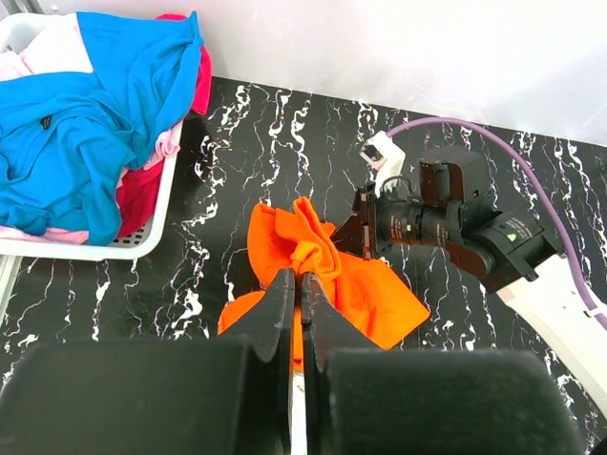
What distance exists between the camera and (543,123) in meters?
0.762

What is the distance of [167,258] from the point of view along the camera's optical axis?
0.550 meters

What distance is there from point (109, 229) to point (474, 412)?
0.498 metres

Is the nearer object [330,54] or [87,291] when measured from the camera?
[87,291]

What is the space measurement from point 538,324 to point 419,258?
27.4 cm

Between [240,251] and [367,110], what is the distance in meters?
0.373

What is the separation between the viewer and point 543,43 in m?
0.577

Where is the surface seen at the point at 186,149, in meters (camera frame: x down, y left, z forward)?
(-0.129, 0.193, 0.616)

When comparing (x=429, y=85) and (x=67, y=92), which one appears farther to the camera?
(x=429, y=85)

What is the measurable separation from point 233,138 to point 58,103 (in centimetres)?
27.0

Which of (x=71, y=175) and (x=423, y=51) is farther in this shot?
(x=423, y=51)

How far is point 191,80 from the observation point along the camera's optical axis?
488mm

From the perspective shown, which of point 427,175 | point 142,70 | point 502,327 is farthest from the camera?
point 502,327

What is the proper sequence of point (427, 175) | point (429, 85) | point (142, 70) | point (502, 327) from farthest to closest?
point (429, 85)
point (502, 327)
point (142, 70)
point (427, 175)

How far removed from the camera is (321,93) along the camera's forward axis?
0.709m

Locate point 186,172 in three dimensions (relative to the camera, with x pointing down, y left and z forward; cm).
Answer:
(-8.9, 18.9, 60.2)

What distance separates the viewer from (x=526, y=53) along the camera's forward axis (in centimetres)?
59.7

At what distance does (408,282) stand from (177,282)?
1.195 ft

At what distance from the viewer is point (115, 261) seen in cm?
53.4

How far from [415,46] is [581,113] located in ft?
1.314

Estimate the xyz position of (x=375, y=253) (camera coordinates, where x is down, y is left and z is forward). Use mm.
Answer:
(34, -95, 489)

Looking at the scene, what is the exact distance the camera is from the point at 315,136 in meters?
0.676

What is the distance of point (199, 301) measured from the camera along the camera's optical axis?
0.538 metres
